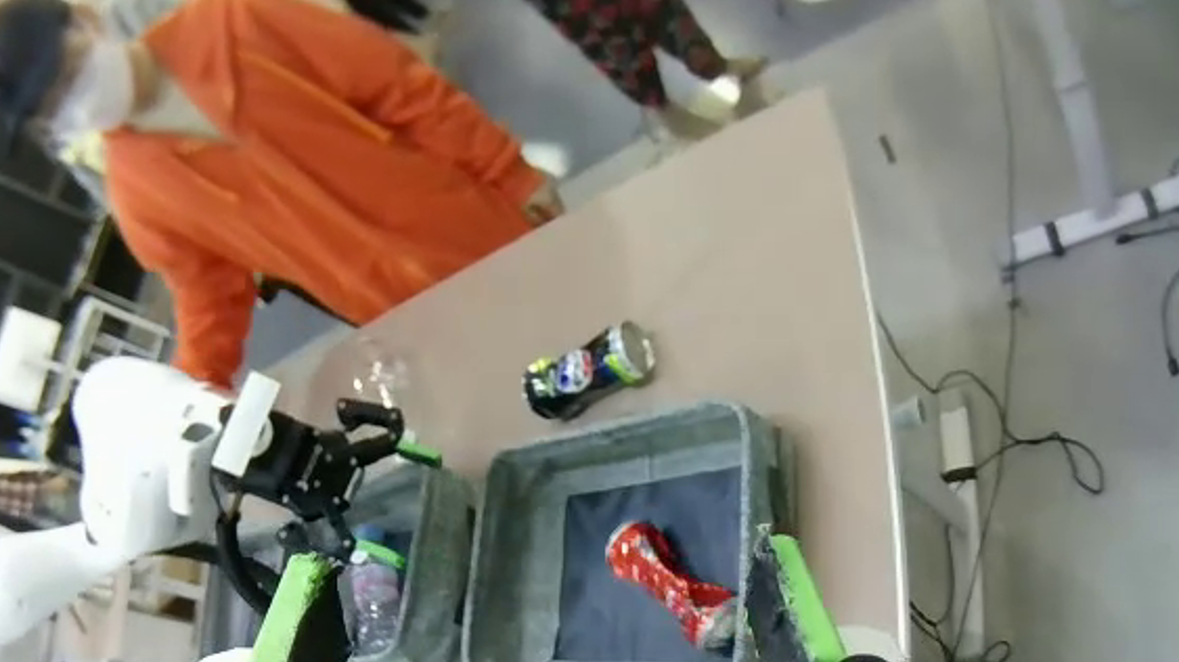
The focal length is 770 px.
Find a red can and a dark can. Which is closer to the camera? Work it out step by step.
Red can: pixel (669, 581), depth ~ 58.5 cm
Dark can: pixel (589, 367), depth ~ 73.4 cm
Comparison: 58.5 < 73.4
Closer: red can
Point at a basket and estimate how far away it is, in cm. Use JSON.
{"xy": [512, 564], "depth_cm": 72.8}
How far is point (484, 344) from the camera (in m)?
0.949
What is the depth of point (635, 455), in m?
0.688
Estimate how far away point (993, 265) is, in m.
1.336
